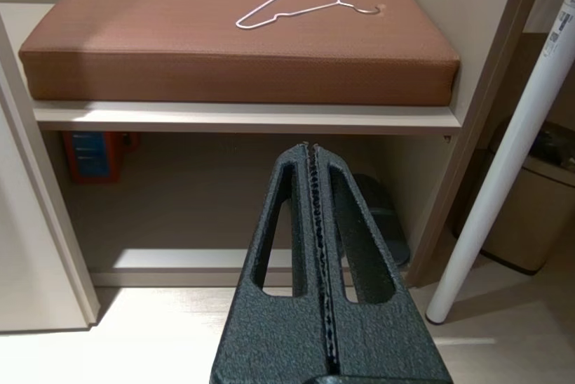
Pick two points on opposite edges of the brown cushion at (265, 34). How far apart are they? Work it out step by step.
Physical size ≈ 67.1 cm
Edges: (32, 31), (445, 37)
Apparent size = √((445 - 32)² + (37 - 31)²) = 413 px
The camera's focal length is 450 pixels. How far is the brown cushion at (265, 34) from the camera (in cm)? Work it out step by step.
Distance from the camera = focal length × physical size / apparent size = 450 × 67.1 / 413 = 73.1 cm
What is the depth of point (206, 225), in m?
1.020
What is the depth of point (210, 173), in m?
1.146
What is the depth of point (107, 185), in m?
1.105
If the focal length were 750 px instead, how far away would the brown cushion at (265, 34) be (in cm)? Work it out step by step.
Distance from the camera = focal length × physical size / apparent size = 750 × 67.1 / 413 = 121.9 cm
